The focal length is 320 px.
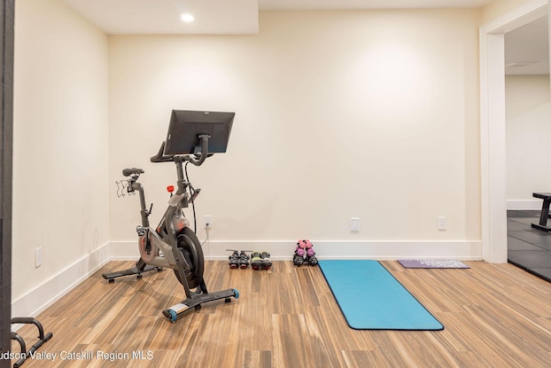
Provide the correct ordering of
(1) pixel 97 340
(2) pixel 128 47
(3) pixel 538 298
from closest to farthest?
(1) pixel 97 340
(3) pixel 538 298
(2) pixel 128 47

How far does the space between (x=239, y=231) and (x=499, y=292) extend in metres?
2.34

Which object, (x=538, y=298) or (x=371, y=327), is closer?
(x=371, y=327)

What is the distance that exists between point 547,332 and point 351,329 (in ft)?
3.90

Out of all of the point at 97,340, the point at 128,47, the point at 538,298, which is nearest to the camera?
the point at 97,340

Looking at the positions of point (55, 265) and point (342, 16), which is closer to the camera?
point (55, 265)

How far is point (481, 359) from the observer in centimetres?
171

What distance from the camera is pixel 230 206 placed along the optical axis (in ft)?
11.2

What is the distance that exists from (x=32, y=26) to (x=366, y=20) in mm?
2915

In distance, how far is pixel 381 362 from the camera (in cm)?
168

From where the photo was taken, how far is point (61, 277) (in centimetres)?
250

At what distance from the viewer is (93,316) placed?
2174 millimetres

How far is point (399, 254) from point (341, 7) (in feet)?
8.60

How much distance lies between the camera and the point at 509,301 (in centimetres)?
241

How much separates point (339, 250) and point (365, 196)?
63 centimetres

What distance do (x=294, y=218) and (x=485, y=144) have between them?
6.74 ft

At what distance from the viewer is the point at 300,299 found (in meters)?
2.44

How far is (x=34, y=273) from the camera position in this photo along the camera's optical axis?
223 centimetres

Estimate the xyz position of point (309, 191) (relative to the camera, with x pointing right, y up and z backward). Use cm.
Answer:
(36, -8, -342)

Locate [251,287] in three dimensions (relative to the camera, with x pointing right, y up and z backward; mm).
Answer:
(-202, -859, -2664)

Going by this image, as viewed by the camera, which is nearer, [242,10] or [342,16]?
[242,10]

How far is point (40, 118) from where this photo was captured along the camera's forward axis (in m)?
2.26

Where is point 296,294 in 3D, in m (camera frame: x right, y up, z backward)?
(0.16, -0.87, -2.52)
